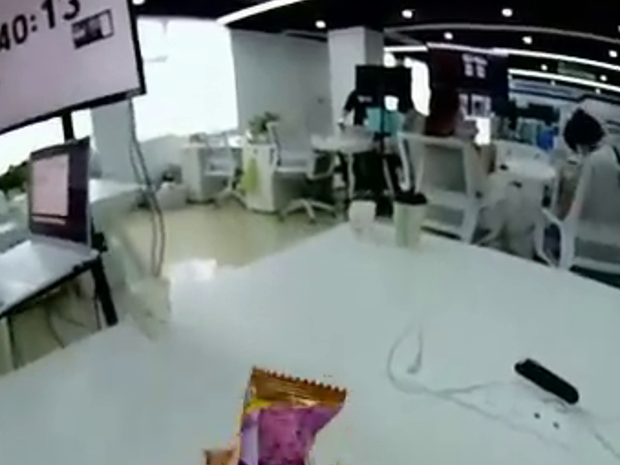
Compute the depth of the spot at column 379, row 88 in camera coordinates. 3.85 m
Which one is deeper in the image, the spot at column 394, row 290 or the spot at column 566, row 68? The spot at column 566, row 68
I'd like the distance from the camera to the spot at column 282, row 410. 0.13 m
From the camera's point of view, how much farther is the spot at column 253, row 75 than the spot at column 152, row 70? 1.09 m
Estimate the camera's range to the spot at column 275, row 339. 0.61 m
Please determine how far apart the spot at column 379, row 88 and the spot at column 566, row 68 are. 3.86 m
